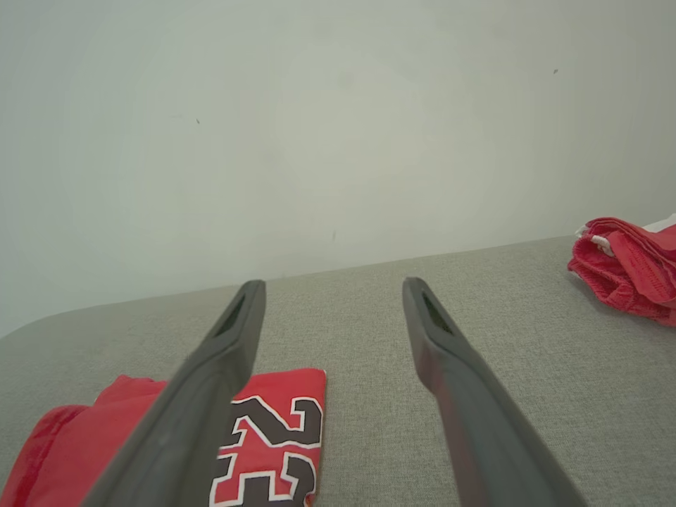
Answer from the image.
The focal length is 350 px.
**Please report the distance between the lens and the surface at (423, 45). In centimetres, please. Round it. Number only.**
53

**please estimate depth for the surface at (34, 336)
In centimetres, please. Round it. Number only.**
51

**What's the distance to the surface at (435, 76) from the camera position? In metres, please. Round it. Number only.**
0.55

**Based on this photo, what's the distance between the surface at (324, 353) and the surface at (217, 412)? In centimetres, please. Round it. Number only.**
24

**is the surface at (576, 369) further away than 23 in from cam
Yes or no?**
no

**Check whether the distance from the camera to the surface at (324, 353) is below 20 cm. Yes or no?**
no

